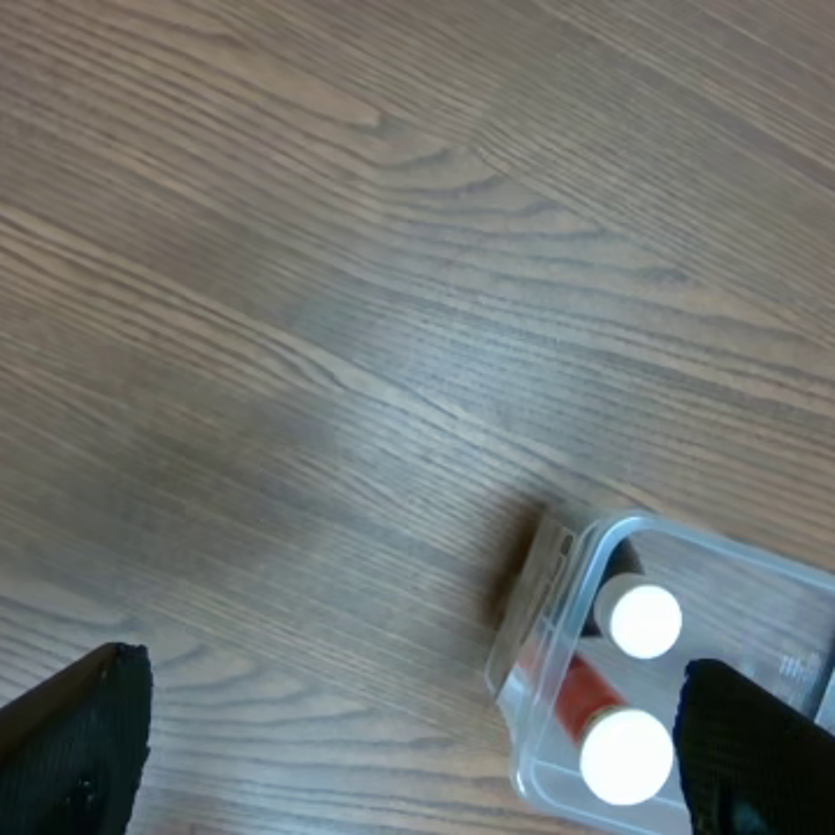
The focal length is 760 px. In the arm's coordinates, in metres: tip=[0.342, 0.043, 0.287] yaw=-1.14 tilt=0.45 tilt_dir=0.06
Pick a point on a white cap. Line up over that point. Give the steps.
White cap: at (643, 627)
Spot straight below the gripper: (308, 462)
Offset right in the picture ≈ 0.126 m
Offset up in the picture ≈ -0.054 m
Picture right, in the arm's axes = (cos(yaw), sin(yaw)) = (cos(-1.14), sin(-1.14)) = (0.418, -0.909)
Picture up, in the arm's axes = (-sin(yaw), cos(yaw)) = (0.909, 0.418)
Move = offset right · picture right + offset up · picture up = 0.126 · (0.418, -0.909) + (-0.054) · (0.909, 0.418) = (0.004, -0.137) m
New position = tip + move = (0.342, 0.043) + (0.004, -0.137) = (0.346, -0.094) m
Length of the move = √(0.004² + (-0.137)²) = 0.137 m
Already lined up (within 0.02 m)? 0.137 ≥ 0.02, so no
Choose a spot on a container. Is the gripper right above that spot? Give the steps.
Container: at (782, 618)
Spot straight below the gripper: (308, 462)
Offset right in the picture ≈ 0.273 m
Offset up in the picture ≈ -0.090 m
Picture right, in the arm's axes = (cos(yaw), sin(yaw)) = (cos(-1.14), sin(-1.14)) = (0.418, -0.909)
Picture up, in the arm's axes = (-sin(yaw), cos(yaw)) = (0.909, 0.418)
Move = offset right · picture right + offset up · picture up = 0.273 · (0.418, -0.909) + (-0.090) · (0.909, 0.418) = (0.032, -0.286) m
New position = tip + move = (0.342, 0.043) + (0.032, -0.286) = (0.374, -0.243) m
Length of the move = √(0.032² + (-0.286)²) = 0.288 m
Lined up (within 0.02 m)? 0.288 ≥ 0.02, so no
